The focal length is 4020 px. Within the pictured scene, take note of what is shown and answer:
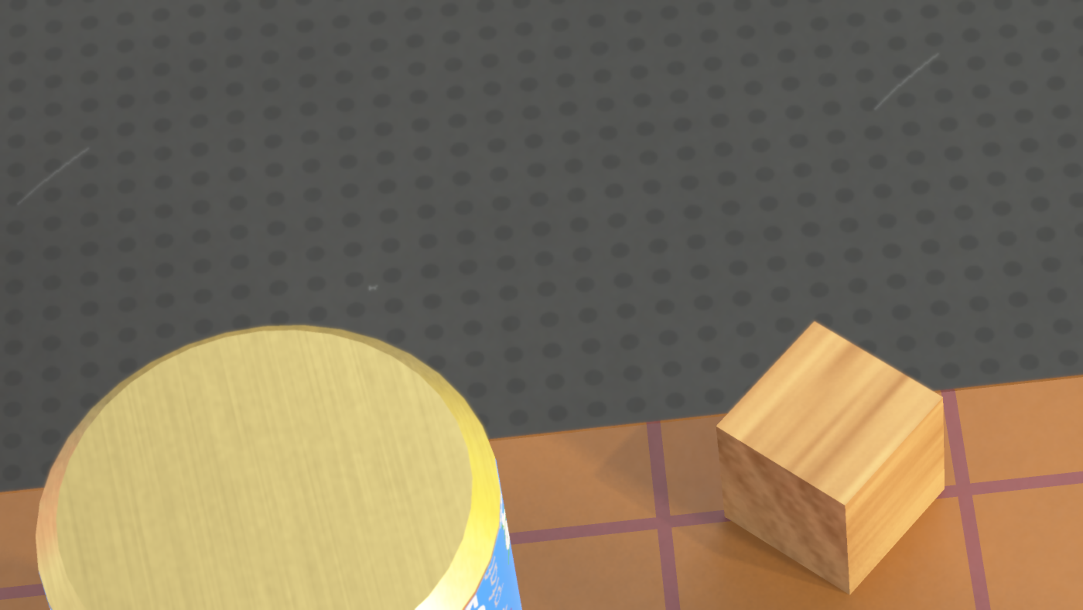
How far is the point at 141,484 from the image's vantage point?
2.081 feet

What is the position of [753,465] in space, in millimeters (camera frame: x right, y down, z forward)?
(39, 29, 731)

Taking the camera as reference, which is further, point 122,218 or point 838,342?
point 122,218

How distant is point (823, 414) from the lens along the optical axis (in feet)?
2.394

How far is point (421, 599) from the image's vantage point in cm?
61.7

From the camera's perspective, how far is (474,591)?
0.621 m

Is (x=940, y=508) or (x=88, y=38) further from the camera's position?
(x=88, y=38)

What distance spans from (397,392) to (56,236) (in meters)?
1.013

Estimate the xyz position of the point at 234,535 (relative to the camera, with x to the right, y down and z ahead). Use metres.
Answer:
(-0.048, 0.036, 0.627)

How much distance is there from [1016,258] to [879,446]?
87.3cm

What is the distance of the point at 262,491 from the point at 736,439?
125 millimetres

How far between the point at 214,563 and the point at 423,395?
0.144ft

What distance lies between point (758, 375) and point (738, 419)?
83.4 centimetres

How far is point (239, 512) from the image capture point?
2.065 feet

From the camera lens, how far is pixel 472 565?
62.2cm

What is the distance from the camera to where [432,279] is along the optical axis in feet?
5.271

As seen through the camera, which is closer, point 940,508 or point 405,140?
point 940,508

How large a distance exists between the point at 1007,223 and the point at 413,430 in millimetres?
985

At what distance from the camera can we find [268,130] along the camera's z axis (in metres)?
1.661

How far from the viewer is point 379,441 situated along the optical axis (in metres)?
0.635

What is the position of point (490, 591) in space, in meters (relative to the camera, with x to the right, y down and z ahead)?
(-0.008, 0.045, 0.629)
